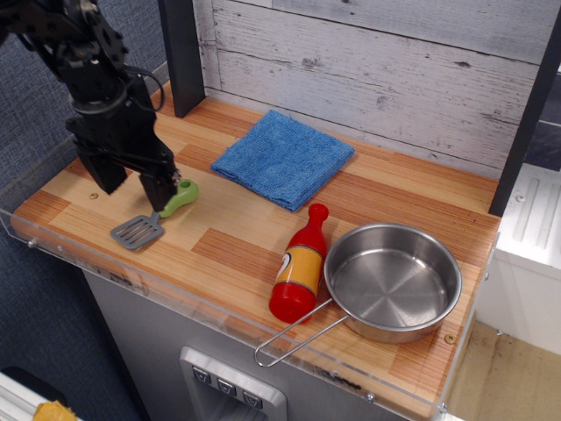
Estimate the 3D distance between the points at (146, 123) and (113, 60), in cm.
7.2
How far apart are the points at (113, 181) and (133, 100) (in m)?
0.10
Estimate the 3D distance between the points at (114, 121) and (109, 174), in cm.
8.7
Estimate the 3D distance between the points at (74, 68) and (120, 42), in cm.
4.3
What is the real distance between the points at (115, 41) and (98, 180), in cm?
13.6
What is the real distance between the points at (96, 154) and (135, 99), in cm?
7.0
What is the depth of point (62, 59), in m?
0.35
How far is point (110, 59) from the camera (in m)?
0.35
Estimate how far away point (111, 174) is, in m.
0.46
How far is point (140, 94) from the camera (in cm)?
40.1
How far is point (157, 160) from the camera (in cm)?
39.7
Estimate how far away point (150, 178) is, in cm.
40.8
